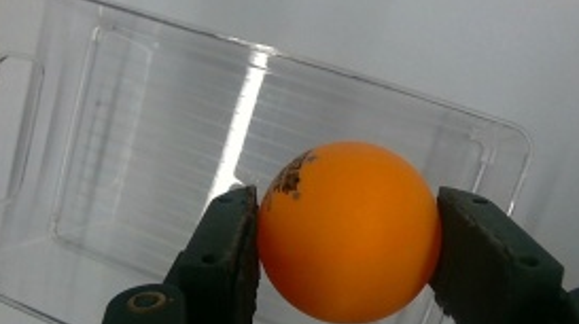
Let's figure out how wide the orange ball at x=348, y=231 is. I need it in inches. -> ~1.3 inches
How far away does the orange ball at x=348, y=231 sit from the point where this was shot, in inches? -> ~3.0 inches
